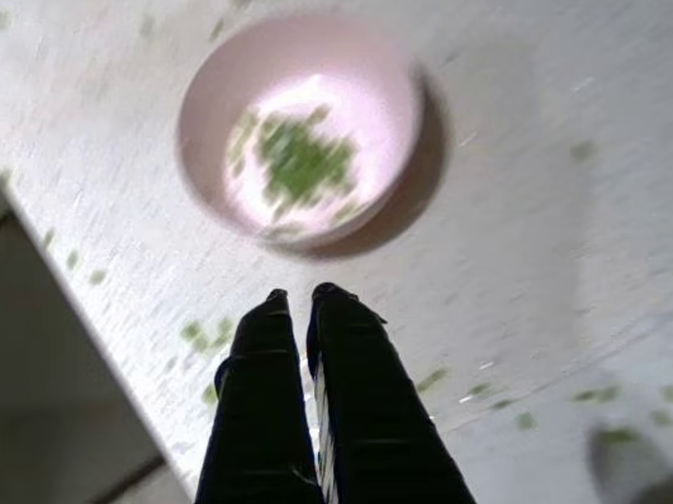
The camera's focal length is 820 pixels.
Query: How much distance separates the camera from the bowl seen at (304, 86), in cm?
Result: 42.0
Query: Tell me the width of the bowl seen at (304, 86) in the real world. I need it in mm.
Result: 111
